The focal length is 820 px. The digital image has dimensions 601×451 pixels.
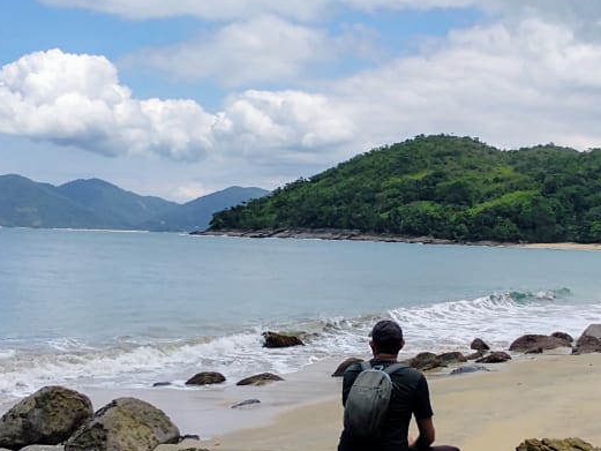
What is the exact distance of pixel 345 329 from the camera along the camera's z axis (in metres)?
25.7

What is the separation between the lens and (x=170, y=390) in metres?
15.8

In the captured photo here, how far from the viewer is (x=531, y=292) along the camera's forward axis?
39.8 meters

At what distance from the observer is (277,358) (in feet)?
66.2

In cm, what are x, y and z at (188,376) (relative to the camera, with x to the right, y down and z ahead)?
(-240, 330, 1774)

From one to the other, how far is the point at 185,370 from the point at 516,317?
50.9 ft

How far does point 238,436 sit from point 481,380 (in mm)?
5541

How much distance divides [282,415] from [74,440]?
3646 mm

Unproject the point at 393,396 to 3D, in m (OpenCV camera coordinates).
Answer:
(0.63, 1.15, 5.42)

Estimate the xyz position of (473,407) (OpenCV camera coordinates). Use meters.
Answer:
(2.52, 2.66, 11.71)

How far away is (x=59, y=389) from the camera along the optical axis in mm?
12023

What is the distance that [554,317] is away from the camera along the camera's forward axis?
29598 mm

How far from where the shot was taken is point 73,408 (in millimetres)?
11978

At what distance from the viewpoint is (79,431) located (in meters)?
10.5

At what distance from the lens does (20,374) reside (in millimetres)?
17405
